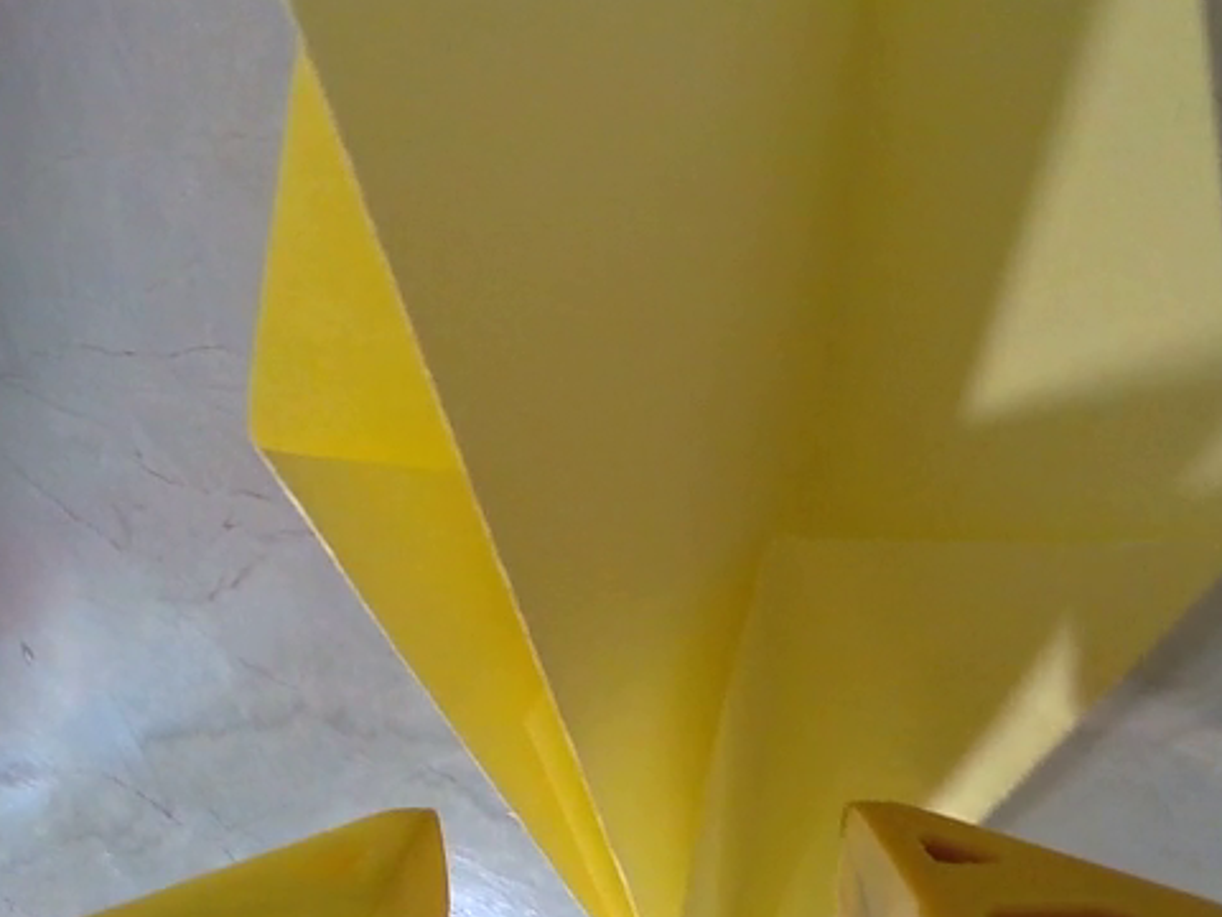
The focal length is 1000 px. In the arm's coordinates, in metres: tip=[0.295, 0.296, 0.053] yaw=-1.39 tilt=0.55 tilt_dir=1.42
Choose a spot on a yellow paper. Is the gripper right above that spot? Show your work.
Yellow paper: pixel (767, 436)
Going straight down, the gripper lands at: (773, 708)
Offset right in the picture ≈ 0.001 m
Offset up in the picture ≈ 0.035 m
Picture right, in the arm's axes = (cos(yaw), sin(yaw)) = (cos(-1.39), sin(-1.39)) = (0.180, -0.984)
Picture up, in the arm's axes = (-sin(yaw), cos(yaw)) = (0.984, 0.180)
Move = offset right * picture right + offset up * picture up = 0.001 * (0.180, -0.984) + 0.035 * (0.984, 0.180) = (0.035, 0.005) m
Target = tip + move = (0.295, 0.296) + (0.035, 0.005) = (0.330, 0.301) m
Length of the move = sqrt(0.035^2 + 0.005^2) = 0.035 m
Lined up (within 0.02 m)? 0.035 >= 0.02, so no
